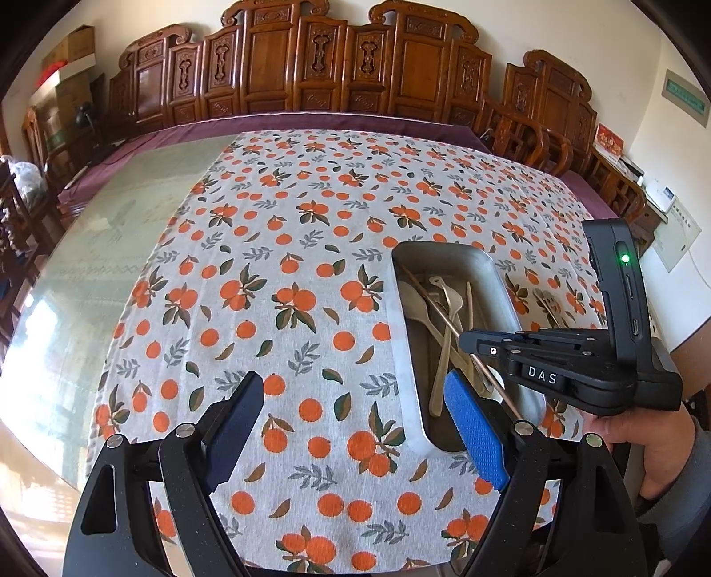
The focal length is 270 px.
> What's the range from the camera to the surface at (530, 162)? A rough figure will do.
71 centimeters.
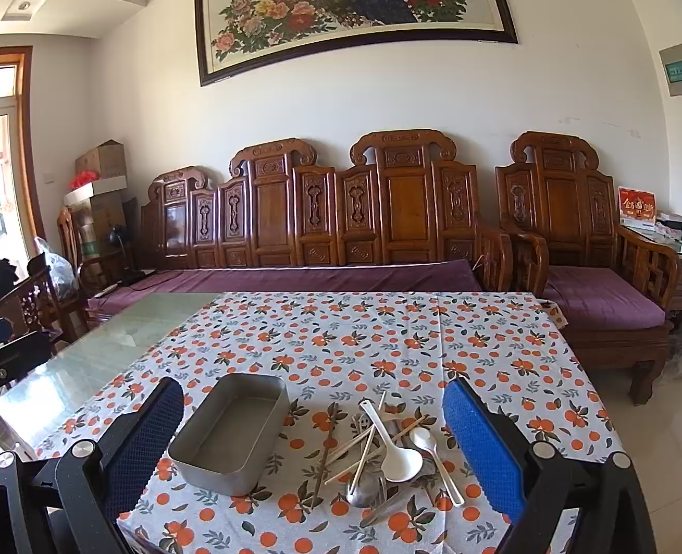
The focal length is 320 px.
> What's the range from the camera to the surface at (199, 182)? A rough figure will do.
177 centimeters.
